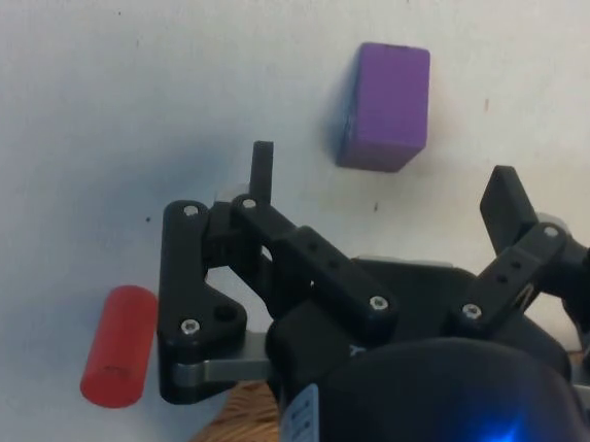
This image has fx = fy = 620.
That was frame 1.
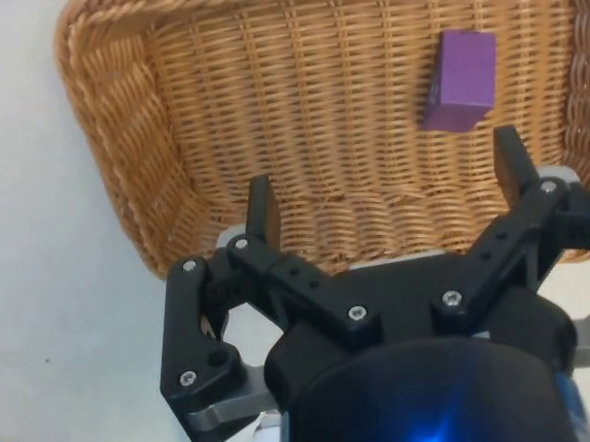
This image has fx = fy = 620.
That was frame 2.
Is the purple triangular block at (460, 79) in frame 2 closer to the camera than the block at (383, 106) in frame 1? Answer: no
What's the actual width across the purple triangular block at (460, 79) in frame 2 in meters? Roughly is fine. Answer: 0.03
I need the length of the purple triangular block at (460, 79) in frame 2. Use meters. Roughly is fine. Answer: 0.06
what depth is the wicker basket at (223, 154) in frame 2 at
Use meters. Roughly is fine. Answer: 0.40
